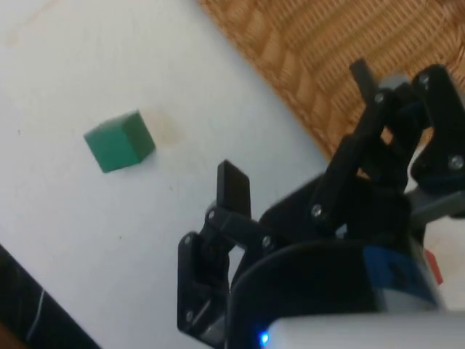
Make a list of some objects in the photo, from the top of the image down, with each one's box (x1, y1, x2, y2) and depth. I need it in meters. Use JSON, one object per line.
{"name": "brown wicker basket", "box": [199, 0, 465, 156], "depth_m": 0.435}
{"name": "green cube", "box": [84, 111, 155, 173], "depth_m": 0.480}

